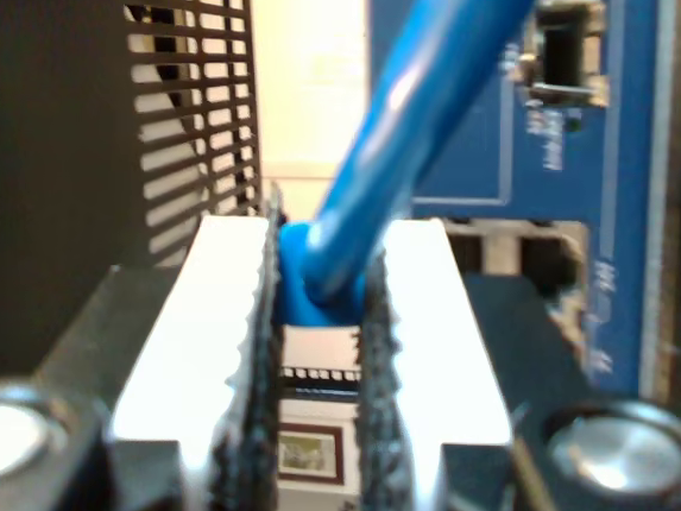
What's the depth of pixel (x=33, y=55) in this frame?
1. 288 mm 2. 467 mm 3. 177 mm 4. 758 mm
1. 288 mm
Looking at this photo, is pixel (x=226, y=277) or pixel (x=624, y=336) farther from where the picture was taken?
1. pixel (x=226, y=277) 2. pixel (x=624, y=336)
2. pixel (x=624, y=336)
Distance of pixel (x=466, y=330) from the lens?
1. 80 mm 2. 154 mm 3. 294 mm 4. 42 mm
1. 80 mm
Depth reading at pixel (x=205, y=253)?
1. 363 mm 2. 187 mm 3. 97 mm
3. 97 mm
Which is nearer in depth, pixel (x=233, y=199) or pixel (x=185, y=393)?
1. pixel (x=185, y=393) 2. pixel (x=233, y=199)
1. pixel (x=185, y=393)
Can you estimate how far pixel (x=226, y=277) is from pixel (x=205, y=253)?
7 mm
